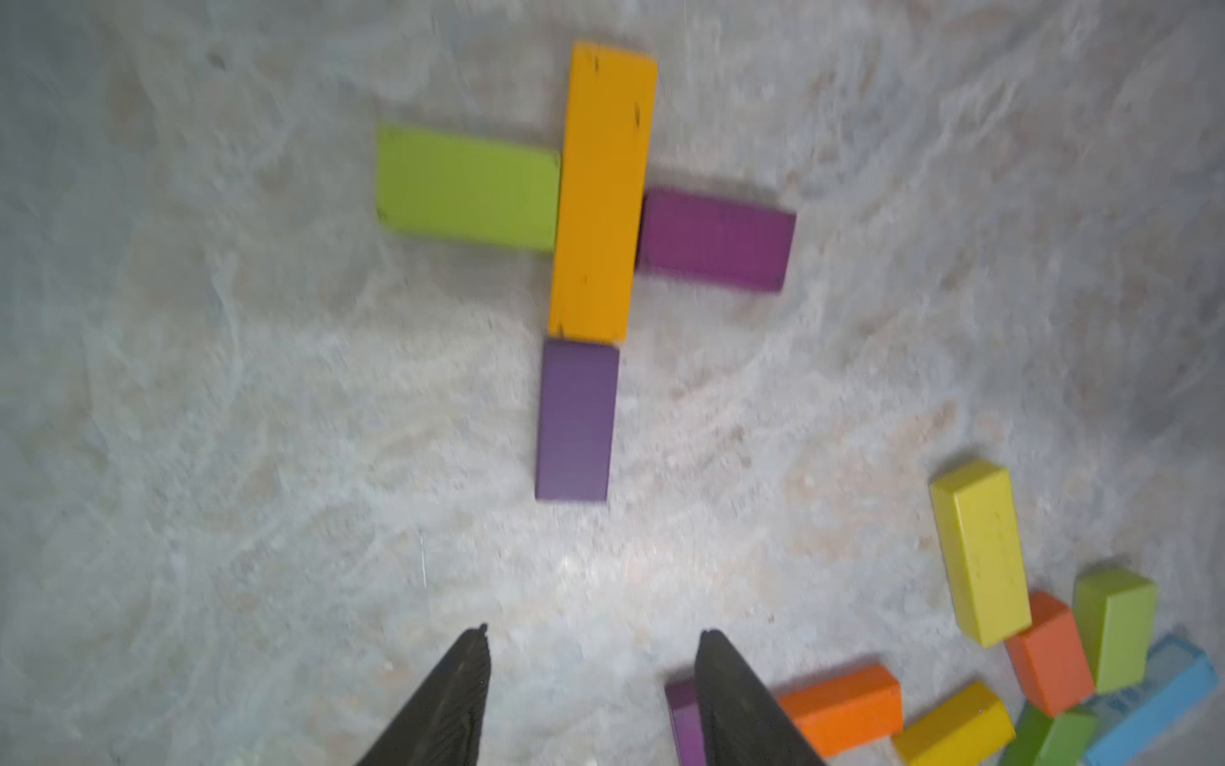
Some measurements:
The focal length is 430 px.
How long is the purple block at (708,240) in actual size? (Unit: meters) Number only.

0.058

I'd like the distance from the camera to the long amber-yellow block at (610,107). (Unit: meters) Number only.

0.144

Tell me the actual length of the lime-green block at (457,187). (Unit: meters) Number only.

0.059

